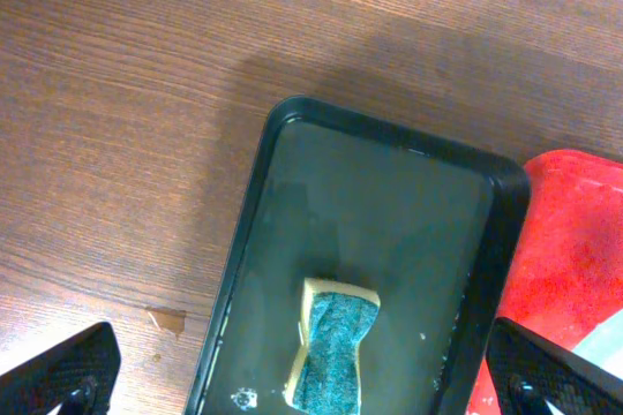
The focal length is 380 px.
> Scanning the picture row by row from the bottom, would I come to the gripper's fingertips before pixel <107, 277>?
yes
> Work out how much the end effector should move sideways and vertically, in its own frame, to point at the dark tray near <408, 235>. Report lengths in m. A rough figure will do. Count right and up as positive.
(0.08, -0.08)
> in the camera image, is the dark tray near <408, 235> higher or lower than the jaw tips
higher
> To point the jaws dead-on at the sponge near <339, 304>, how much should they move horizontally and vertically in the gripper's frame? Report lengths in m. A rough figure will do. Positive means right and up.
(0.02, -0.11)
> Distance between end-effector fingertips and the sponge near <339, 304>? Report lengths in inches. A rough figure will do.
7
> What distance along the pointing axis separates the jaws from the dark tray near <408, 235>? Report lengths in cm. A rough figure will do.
18
